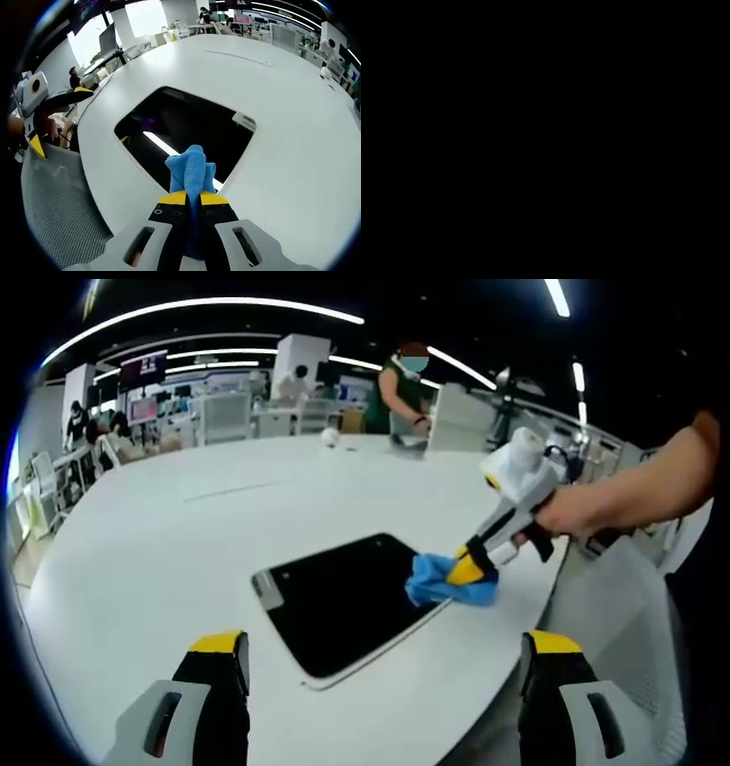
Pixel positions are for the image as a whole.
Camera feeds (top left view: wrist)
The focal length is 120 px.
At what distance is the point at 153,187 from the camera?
0.472 ft

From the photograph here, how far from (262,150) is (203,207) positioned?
4.71 inches

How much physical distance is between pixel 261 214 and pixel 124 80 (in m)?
0.540

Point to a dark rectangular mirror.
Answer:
[186,130]

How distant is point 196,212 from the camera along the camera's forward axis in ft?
0.276

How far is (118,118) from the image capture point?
24.2 centimetres

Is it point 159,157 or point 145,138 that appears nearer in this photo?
point 159,157

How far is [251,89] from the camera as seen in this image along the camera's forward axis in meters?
0.218

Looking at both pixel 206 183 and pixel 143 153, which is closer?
pixel 206 183

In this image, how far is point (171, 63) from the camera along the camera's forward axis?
1.228ft

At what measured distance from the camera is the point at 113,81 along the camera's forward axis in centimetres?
41.3

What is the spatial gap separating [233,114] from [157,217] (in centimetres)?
17.7

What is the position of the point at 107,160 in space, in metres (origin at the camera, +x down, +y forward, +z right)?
(0.040, 0.181, -0.148)

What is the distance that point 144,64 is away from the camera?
1.468 feet

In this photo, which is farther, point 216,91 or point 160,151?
point 216,91

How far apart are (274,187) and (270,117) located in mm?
120

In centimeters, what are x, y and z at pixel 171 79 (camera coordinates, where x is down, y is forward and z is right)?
(-15.6, 28.9, -4.2)

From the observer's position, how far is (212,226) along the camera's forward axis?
0.058 metres

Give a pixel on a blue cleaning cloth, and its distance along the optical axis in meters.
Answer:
(193,169), 0.108 meters

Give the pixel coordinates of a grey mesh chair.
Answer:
[56,209]

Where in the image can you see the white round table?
(298, 147)
